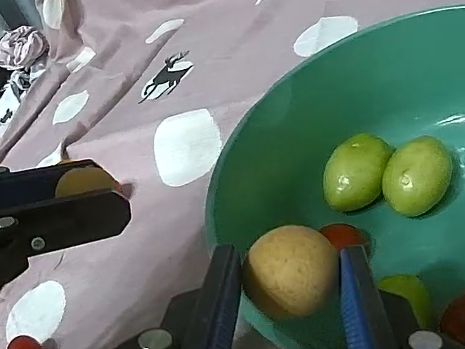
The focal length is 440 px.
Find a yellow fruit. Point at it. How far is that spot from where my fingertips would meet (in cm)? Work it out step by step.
Where the fingertips would meet: pixel (297, 268), depth ≈ 12.9 cm
Yellow fruit: pixel (291, 280), depth ≈ 10.8 cm
Ahead = object depth - fingertip depth = 10.8 - 12.9 = -2.1 cm
Right of the fingertips ≈ -0.2 cm
Down from the fingertips ≈ -0.3 cm
Total distance = √(ahead² + right² + down²) = √((-2.1)² + (-0.2)² + (-0.3)²) = 2.1 cm
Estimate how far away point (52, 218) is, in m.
0.132
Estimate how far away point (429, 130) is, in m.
0.261
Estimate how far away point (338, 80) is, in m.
0.255
